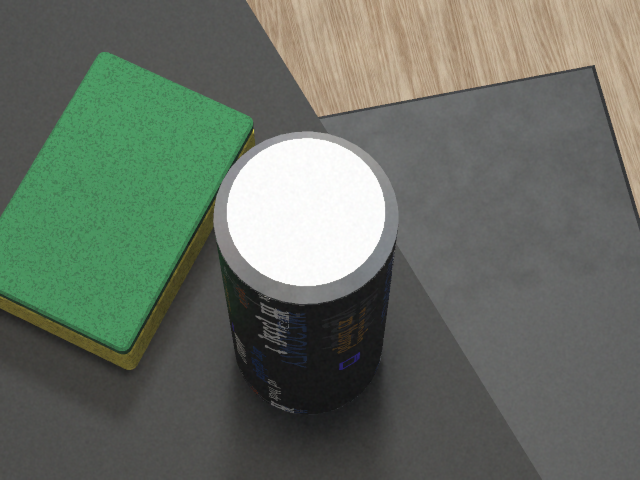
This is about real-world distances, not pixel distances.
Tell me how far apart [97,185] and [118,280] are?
37 millimetres

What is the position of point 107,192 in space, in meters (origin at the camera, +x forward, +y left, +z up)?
(0.584, 0.076, 0.017)

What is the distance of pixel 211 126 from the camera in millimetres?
593

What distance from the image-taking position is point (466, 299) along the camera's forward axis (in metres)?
0.60

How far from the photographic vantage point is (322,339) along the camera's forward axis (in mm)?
494

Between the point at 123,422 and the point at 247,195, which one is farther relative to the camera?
the point at 123,422

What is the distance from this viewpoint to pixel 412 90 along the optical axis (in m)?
1.46

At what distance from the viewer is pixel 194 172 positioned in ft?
1.92

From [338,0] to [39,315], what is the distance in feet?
3.14

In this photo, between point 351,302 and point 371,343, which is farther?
point 371,343

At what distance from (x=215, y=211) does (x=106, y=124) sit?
0.14m

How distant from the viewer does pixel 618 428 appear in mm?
581

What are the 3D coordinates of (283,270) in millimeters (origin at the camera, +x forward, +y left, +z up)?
(460, 10, -9)

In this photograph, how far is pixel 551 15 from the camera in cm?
148.9

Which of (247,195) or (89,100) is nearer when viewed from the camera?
(247,195)

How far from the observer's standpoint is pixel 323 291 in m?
0.46
